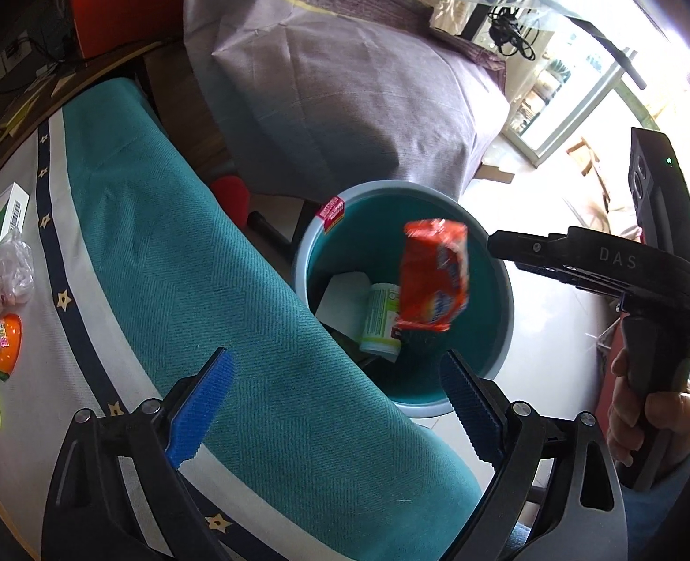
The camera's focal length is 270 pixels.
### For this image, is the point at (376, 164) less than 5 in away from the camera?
Nope.

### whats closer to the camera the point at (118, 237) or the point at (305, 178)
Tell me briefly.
That would be the point at (118, 237).

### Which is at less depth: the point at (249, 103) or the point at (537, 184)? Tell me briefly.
That's the point at (249, 103).

